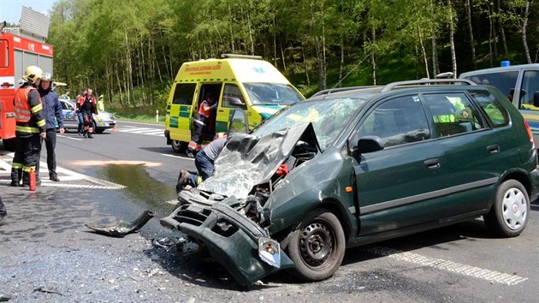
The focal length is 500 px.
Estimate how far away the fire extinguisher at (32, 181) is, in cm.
838.3
